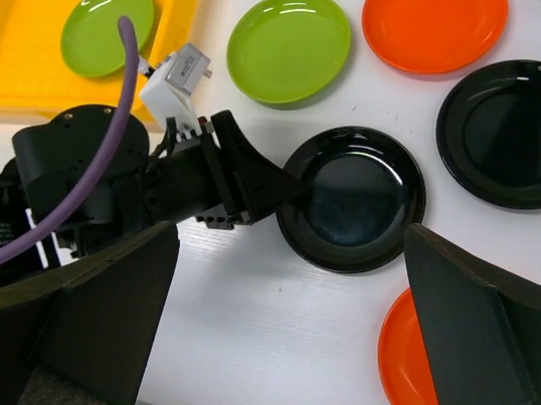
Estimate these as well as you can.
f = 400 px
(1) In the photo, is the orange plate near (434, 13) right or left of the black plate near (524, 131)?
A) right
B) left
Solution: B)
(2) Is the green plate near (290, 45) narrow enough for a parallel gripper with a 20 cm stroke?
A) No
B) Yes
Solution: B)
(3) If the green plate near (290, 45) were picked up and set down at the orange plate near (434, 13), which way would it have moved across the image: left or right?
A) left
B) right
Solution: B)
